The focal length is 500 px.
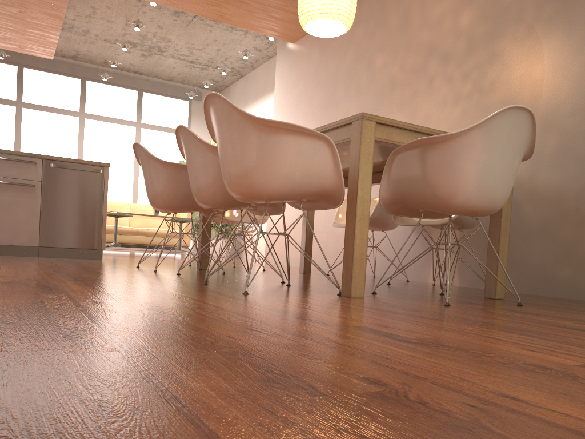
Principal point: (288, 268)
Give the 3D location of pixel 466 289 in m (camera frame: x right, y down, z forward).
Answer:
(1.22, 0.14, 3.47)

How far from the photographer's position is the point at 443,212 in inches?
92.6

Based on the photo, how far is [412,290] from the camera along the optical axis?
299 cm

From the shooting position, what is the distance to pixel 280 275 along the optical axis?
2.99 metres

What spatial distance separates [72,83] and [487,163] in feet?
29.3

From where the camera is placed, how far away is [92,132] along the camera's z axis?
9.36m

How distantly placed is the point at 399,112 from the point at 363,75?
2.48 ft

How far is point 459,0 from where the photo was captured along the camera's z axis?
399 cm

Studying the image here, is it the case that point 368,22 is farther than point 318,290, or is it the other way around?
point 368,22

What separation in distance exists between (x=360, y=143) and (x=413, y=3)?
298 centimetres

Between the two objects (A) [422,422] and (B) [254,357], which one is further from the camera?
(B) [254,357]

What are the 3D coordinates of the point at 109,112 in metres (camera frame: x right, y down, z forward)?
(-3.37, -2.92, 9.48)

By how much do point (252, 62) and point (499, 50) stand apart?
5853mm

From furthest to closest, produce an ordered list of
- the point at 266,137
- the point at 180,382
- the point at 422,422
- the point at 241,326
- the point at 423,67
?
the point at 423,67, the point at 266,137, the point at 241,326, the point at 180,382, the point at 422,422

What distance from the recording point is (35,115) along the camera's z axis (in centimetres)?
888

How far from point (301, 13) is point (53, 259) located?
2769 millimetres

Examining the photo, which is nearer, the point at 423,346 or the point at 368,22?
the point at 423,346

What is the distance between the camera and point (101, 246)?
4.70 m

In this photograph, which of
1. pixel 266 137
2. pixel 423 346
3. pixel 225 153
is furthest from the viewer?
pixel 225 153

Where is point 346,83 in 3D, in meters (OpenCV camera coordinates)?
(0.61, -1.95, 5.30)

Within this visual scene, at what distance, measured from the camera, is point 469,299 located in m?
2.58

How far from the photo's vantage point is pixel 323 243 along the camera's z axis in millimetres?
5582

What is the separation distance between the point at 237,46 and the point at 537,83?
579 cm
